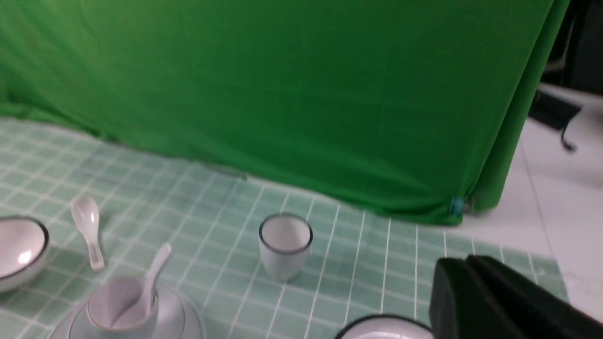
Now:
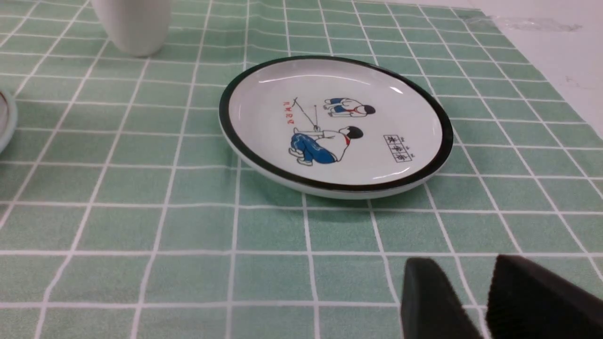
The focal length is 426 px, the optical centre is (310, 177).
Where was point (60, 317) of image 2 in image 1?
out of view
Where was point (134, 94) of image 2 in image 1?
[271, 323]
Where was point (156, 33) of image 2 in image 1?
[294, 273]
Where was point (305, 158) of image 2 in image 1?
out of view
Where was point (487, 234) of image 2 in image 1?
out of view
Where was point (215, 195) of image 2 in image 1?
out of view
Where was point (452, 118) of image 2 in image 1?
out of view
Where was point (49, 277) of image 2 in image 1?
out of view
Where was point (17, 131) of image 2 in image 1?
out of view
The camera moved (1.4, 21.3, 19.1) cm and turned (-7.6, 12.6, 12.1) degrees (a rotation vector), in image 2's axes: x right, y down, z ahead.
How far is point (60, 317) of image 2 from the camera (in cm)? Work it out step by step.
In image 1: out of view, so can't triangulate
Estimated depth ≈ 22.6 cm
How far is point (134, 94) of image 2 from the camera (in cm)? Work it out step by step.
In image 1: (271, 323)
Lens distortion: small
Corrected for the turn = (271, 323) rotated by (7.6, -12.6, -12.1) degrees = (203, 281)
Disparity in y = 281 − 94 = 187 px
Pixels from centre = 281 − 177 = 104 px
Depth = (focal length × move down − pixels from centre × move ahead) ÷ disparity = (426 × 21.3 − 104 × 19.1) ÷ 187 = (9073.8 − 1986.4) ÷ 187 = 7087.4 ÷ 187 = 37.9 cm
